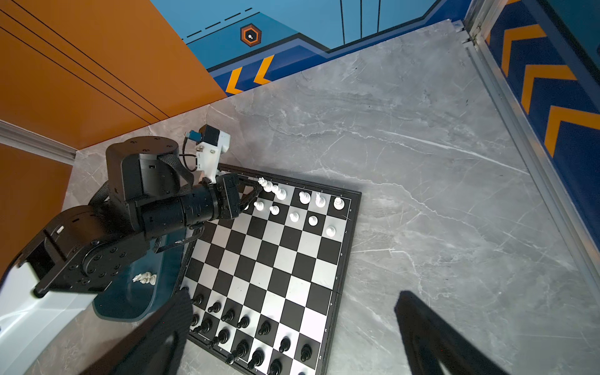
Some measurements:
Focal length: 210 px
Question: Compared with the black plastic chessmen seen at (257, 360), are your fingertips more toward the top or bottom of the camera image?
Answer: top

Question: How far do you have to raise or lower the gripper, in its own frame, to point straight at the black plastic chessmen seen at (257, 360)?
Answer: down by 294mm

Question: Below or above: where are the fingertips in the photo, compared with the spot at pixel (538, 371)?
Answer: above

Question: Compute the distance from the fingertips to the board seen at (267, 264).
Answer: 302mm

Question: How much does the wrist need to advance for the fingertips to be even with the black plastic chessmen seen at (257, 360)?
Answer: 114mm

